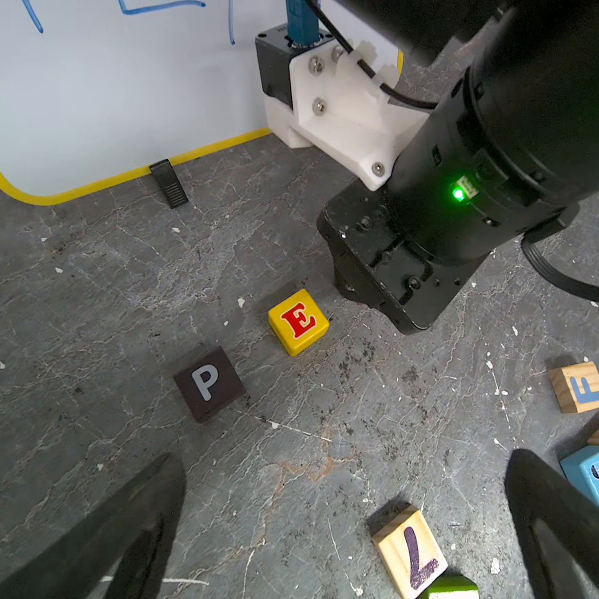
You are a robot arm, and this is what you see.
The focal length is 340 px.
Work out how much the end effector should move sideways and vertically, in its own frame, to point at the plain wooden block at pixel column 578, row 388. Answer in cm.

right 16.4 centimeters, down 7.9 centimeters

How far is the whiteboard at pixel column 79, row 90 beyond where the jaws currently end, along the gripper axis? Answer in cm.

15.2 centimeters

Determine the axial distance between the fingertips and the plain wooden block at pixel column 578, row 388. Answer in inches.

4.6 inches

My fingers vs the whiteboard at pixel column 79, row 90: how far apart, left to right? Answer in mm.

left 150 millimeters

